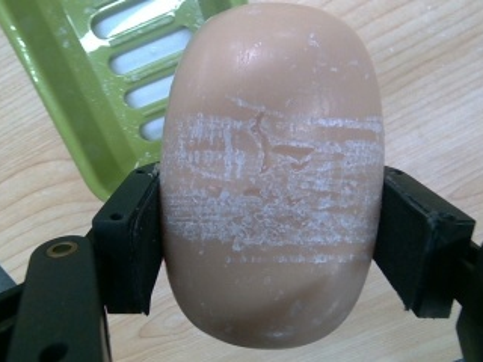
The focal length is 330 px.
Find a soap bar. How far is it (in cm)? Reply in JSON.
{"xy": [272, 166], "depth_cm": 6.6}
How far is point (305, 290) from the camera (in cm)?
7.4
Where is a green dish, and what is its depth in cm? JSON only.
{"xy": [98, 49], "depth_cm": 15.4}
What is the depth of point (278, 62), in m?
0.07
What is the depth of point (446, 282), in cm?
6.7
